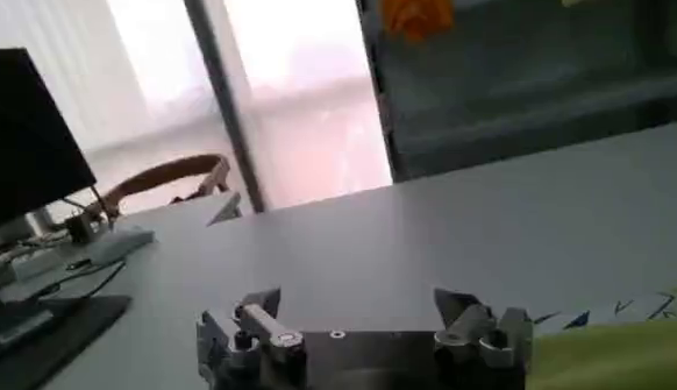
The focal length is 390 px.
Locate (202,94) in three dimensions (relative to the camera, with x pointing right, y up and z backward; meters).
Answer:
(-0.627, 0.462, -1.774)

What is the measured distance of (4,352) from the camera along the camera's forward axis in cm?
40.1

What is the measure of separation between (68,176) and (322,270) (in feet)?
2.427

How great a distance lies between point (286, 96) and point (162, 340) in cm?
146.0

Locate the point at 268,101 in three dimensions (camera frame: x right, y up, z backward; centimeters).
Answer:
(-31.7, 41.9, -173.5)

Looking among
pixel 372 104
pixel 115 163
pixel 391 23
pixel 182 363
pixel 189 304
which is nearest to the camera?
pixel 182 363

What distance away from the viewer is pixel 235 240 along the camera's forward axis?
585mm

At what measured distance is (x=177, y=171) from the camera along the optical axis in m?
1.792

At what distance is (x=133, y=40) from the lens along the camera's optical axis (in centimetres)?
171.7

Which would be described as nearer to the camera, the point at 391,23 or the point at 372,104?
the point at 391,23

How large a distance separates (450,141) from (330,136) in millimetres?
735

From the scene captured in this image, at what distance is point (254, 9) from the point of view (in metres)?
1.611

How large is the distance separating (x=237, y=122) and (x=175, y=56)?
1.310ft

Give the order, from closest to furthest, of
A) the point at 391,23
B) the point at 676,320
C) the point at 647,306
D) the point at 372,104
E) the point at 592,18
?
1. the point at 676,320
2. the point at 647,306
3. the point at 391,23
4. the point at 592,18
5. the point at 372,104

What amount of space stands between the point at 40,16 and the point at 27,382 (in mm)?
1977

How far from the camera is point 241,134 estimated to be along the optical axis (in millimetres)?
1802

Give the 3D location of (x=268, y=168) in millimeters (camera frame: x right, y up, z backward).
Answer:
(-338, 128, -1844)

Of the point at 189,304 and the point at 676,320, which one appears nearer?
the point at 676,320

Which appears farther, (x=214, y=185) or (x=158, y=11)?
(x=158, y=11)

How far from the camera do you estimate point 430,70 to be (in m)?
1.424

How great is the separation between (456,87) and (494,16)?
26.3 centimetres

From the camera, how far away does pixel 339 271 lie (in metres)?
0.421

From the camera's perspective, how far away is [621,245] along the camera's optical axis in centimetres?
34.0
